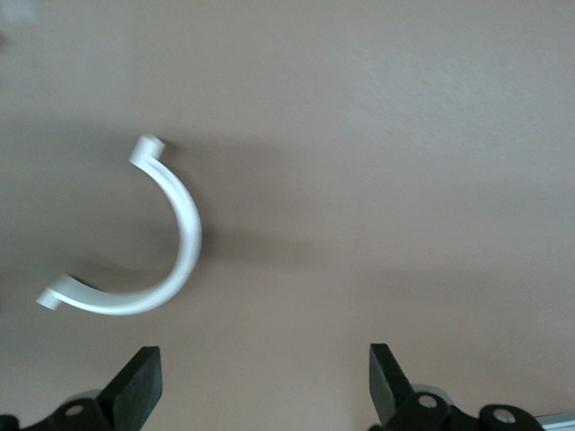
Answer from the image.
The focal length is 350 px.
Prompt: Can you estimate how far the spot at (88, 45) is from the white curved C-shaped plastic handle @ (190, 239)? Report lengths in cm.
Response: 18.5 cm

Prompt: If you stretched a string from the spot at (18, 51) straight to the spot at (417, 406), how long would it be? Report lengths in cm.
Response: 38.1 cm

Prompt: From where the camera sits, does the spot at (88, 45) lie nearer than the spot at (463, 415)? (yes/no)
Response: No

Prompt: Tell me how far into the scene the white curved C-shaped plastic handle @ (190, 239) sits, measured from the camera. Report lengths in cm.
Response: 32.6 cm

